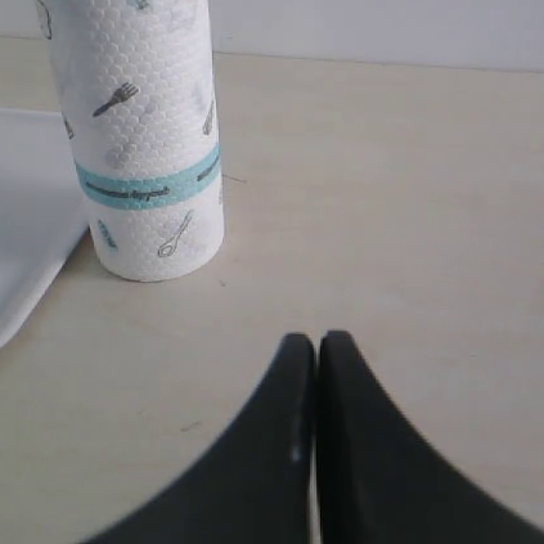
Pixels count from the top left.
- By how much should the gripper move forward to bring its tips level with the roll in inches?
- The roll lies ahead of the gripper tips, along the gripper axis, by 8.4 inches.
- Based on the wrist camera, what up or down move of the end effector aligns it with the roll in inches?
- In the end effector frame, the vertical misalignment between the approach axis and the roll is 0.3 inches up.
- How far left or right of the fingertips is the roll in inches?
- Measured left/right from the fingertips, the roll sits 3.5 inches to the left.
